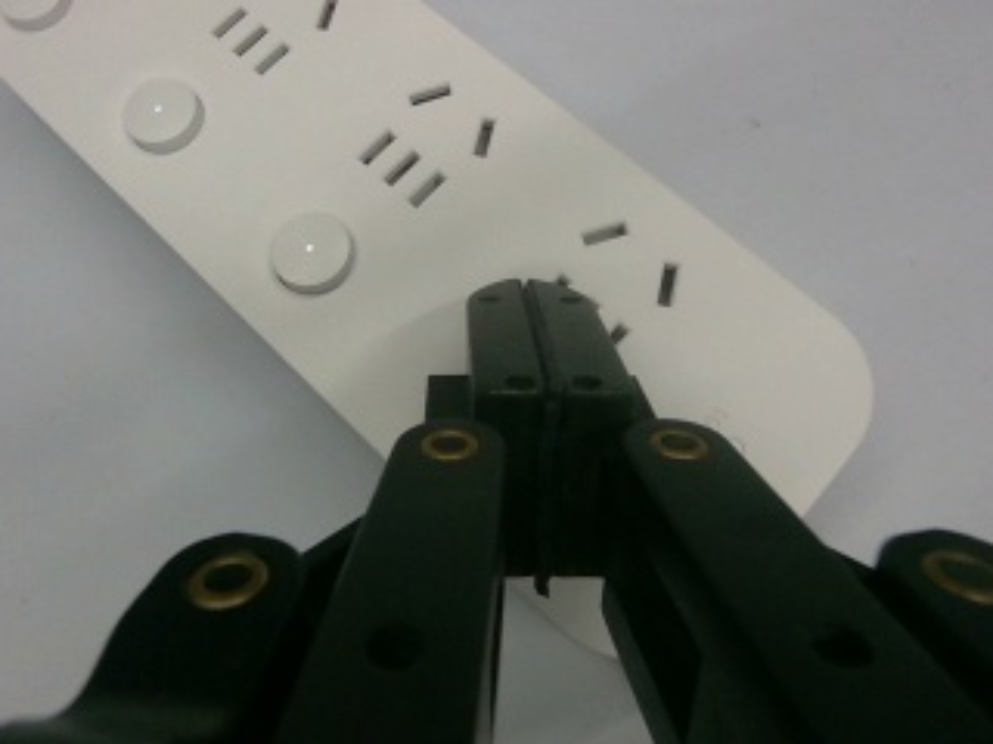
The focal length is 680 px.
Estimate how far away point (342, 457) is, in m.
0.142
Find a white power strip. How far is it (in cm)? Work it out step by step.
Position in the image: (283, 172)
Endpoints: (289, 360), (510, 73)
Apparent span = sqrt((510 - 289)**2 + (360 - 73)**2) = 362 px
Real span ~ 6.8 cm
Distance from the camera = focal length * real span / apparent span = 680 * 6.8 / 362 = 12.8 cm
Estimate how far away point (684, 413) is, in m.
0.110
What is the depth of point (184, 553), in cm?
6.4
